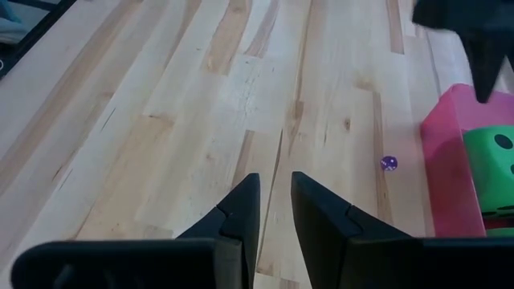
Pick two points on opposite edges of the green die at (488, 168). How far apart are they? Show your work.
Real span ≈ 8.8 cm
Opposite edges: (488, 127), (488, 217)
Span in the image = 217 − 127 = 90 px
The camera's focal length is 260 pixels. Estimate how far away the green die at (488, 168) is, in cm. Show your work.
Distance = focal length × real span ÷ span in the image = 260 × 8.8 ÷ 90 = 25.4 cm
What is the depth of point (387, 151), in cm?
33.0
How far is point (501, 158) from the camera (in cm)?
24.0
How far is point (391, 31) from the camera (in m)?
0.452
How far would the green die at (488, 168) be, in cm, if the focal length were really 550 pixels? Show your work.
Distance = focal length × real span ÷ span in the image = 550 × 8.8 ÷ 90 = 53.8 cm
